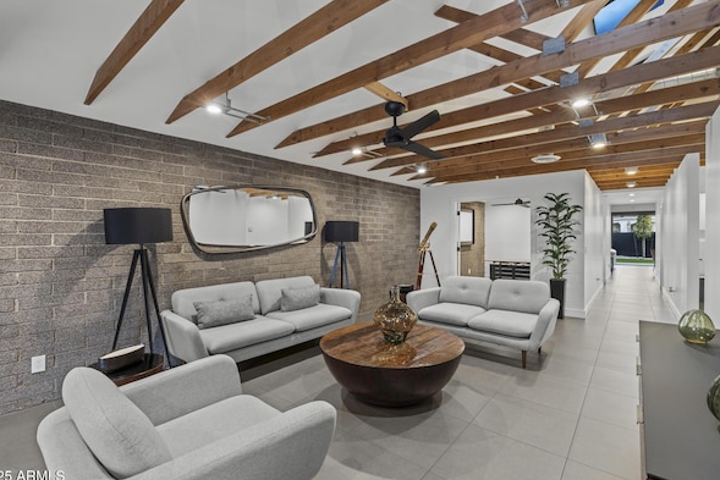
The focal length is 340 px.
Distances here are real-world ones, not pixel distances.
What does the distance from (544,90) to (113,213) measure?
12.6ft

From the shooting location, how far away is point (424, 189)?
24.5 feet

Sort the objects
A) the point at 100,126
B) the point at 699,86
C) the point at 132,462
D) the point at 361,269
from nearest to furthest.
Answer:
the point at 132,462 → the point at 699,86 → the point at 100,126 → the point at 361,269

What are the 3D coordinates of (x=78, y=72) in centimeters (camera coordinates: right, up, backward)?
(-212, 127, -263)

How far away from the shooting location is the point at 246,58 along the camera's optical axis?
8.27ft

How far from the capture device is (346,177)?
18.9 ft

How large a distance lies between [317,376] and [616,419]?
2473 millimetres

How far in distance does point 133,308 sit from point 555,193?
622cm

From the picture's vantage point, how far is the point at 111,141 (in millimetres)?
3332

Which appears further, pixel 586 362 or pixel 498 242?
pixel 498 242

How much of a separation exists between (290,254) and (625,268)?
14093mm

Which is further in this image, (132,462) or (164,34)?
(164,34)

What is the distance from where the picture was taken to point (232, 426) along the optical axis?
5.78 feet

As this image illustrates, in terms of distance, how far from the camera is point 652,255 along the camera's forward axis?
15.3m

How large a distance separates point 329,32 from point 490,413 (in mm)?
2868

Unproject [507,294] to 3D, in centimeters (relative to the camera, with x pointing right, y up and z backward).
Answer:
(184, -68, -416)

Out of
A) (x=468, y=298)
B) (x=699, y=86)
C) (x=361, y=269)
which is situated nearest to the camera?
(x=699, y=86)

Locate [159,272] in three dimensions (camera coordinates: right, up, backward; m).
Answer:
(-2.12, -0.35, -3.66)

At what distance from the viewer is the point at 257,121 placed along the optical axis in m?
3.48

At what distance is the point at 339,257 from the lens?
5580mm

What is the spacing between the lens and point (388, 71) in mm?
2459

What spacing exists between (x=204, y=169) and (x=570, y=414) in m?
4.32

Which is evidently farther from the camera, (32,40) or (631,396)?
(631,396)
